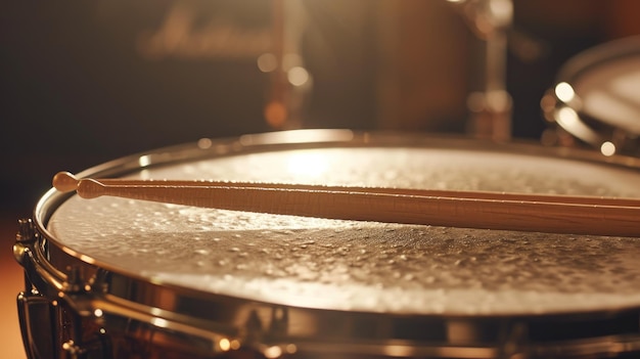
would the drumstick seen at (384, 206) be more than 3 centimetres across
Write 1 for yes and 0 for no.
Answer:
0
